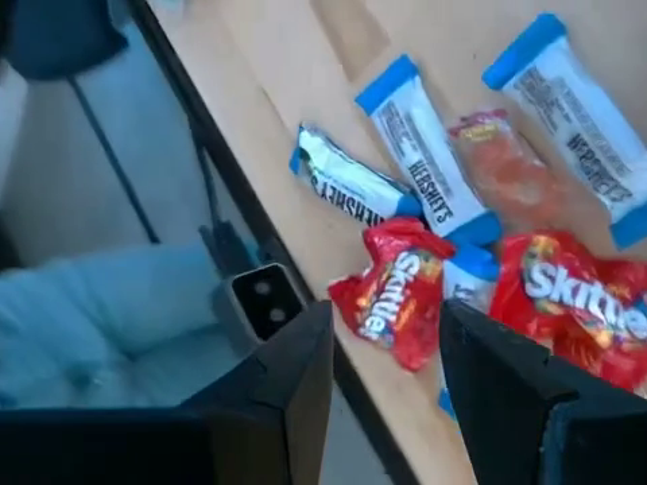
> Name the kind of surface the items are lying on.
A light wooden tabletop
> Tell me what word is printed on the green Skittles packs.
The Skittles packs are red, not green, and they have the brand name printed in white.
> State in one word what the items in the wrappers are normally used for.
Eating
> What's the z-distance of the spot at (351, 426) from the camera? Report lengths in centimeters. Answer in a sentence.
Measured from the camera, the spot at (351, 426) is 28.3 cm away.
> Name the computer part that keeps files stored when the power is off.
The storage drive
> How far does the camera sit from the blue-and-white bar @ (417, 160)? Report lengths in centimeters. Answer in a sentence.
From the viewpoint of this photo, the blue-and-white bar @ (417, 160) is 20.8 cm away.
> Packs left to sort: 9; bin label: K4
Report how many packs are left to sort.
9 packs
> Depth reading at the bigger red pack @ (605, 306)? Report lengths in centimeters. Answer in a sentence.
Relative to the camera, the bigger red pack @ (605, 306) sits at a depth of 16.0 cm.
